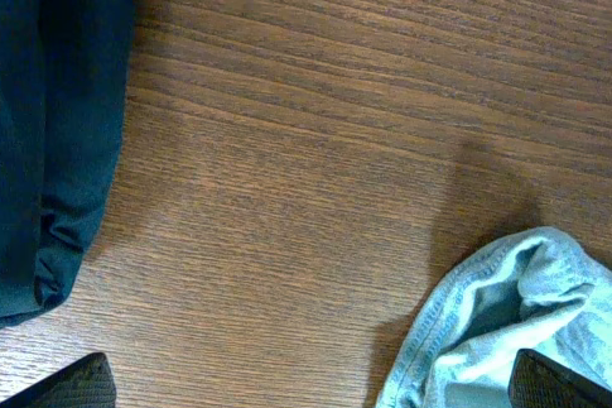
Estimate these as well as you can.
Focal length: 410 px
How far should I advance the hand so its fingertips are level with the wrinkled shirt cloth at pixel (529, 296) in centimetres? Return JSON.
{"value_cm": 5.6}
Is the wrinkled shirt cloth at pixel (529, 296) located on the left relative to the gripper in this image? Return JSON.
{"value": false}
